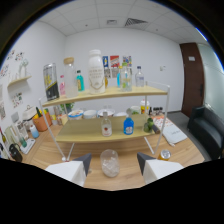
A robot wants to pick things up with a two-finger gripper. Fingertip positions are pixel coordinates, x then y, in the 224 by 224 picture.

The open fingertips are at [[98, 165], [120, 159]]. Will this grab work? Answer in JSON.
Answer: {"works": true}

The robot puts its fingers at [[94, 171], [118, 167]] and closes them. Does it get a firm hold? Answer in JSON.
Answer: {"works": false, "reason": "slips"}

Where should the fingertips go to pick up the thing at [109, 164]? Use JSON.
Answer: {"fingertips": [[98, 162], [121, 158]]}

